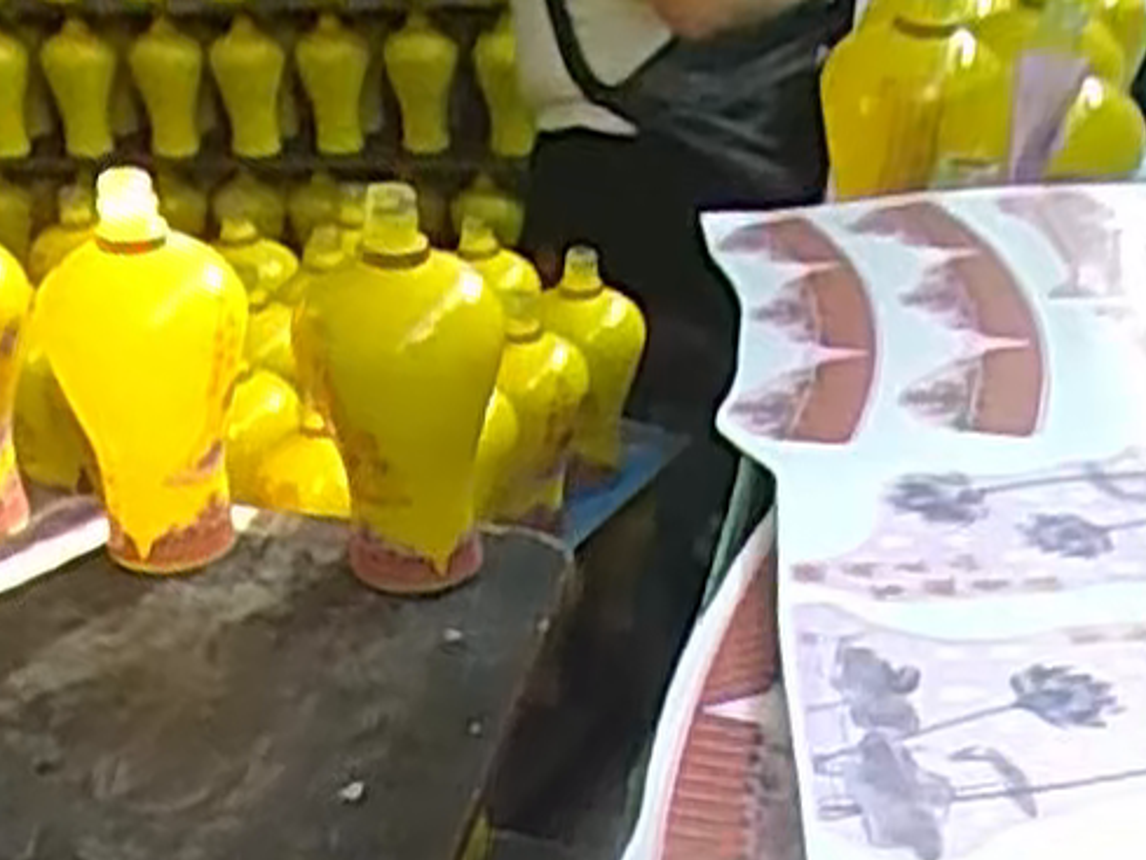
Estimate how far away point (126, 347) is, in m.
0.845
